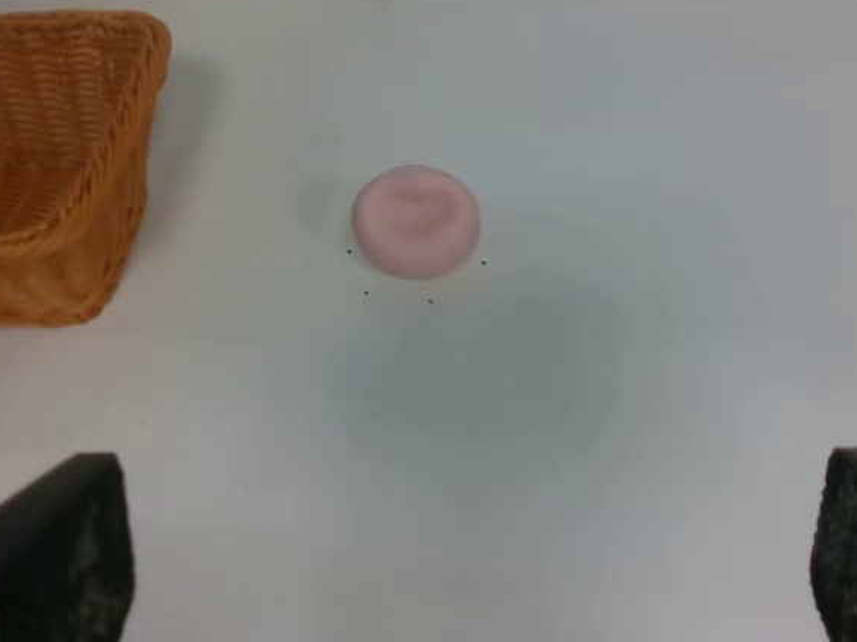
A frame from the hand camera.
### The peach less wide than 10 cm?
yes

### Depth to the peach, please.
48.8 cm

### Work out how far the peach @ (416, 219) is from the basket @ (50, 160).
23.1 cm

### From this vantage point, how far off is the basket?
55.2 cm

